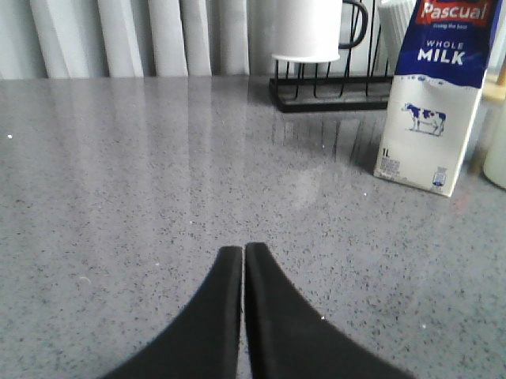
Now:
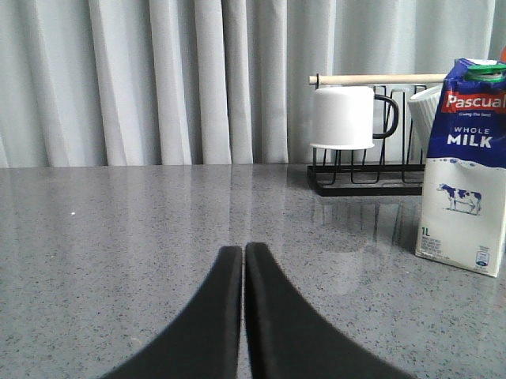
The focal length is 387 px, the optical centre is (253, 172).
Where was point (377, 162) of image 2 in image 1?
[341, 73]
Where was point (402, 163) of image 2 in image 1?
[366, 74]
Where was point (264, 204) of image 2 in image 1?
[223, 122]
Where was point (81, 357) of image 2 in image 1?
[25, 300]
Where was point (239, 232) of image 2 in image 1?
[196, 156]
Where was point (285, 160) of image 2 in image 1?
[246, 72]
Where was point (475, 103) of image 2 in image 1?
[452, 12]
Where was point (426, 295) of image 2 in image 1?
[382, 218]
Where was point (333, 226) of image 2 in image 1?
[293, 146]
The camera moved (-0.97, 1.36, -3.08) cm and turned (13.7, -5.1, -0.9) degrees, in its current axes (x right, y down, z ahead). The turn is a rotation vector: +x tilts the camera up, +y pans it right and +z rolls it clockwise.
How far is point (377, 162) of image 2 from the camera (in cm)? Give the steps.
Match in image 1: (341, 73)
Lens distortion: small
Without the rotation = (341, 73) rotated by (-13.7, 5.1, 0.9) degrees = (376, 168)
Parallax in y = 168 − 162 = 6 px, too small to triangulate
Depth by eye ≈ 72.7 cm
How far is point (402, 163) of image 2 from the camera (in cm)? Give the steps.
Match in image 1: (366, 74)
Lens distortion: small
Without the rotation = (366, 74) rotated by (-13.7, 5.1, 0.9) degrees = (401, 169)
Parallax in y = 169 − 163 = 6 px, too small to triangulate
Depth by eye ≈ 72.3 cm
